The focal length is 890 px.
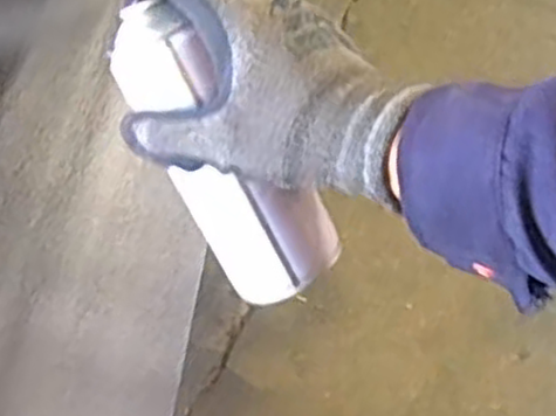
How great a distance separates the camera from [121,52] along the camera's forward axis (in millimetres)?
443

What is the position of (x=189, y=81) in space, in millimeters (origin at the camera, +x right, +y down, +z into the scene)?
(-43, -62, 429)

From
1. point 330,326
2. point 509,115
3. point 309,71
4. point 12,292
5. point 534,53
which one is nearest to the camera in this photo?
point 509,115

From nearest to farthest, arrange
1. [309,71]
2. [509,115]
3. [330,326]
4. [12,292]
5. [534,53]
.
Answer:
[509,115]
[309,71]
[12,292]
[330,326]
[534,53]

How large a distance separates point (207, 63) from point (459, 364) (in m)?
0.331

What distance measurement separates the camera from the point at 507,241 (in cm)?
37.2

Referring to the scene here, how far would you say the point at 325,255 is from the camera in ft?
1.600

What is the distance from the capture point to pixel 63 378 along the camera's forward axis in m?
0.577

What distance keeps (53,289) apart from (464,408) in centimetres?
29.9

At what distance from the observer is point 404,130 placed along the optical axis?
385mm

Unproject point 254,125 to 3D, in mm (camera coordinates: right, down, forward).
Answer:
(-11, -38, 407)

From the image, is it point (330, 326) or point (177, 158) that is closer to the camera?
point (177, 158)

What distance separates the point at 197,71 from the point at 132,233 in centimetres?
25.7

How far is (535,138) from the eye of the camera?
355 millimetres

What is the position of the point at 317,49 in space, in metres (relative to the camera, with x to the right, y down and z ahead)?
(0.018, -0.073, 0.409)

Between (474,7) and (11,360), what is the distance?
1.700ft

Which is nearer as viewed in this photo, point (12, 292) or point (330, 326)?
point (12, 292)

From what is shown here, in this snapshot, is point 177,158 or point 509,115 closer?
point 509,115

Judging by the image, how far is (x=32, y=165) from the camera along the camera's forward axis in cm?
67.3

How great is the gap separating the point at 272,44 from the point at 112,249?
28.8cm

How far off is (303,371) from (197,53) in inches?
12.14

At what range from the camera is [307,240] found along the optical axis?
47.3 centimetres

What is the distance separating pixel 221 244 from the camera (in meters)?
0.489
